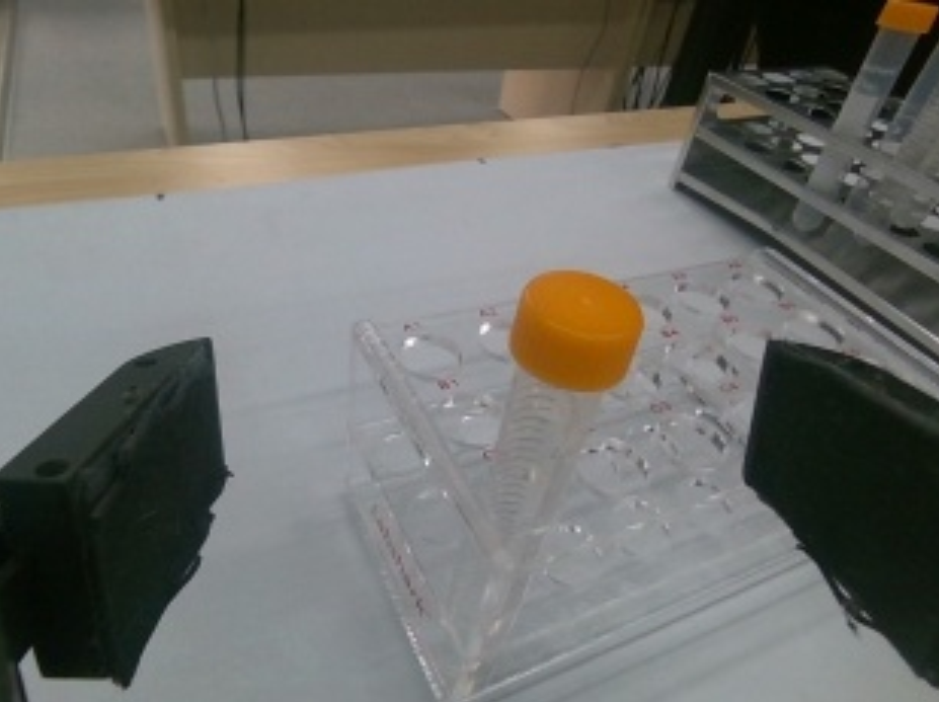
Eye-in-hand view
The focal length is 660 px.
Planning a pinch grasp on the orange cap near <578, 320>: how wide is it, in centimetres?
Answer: 2.0
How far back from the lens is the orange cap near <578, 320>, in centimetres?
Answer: 10.7
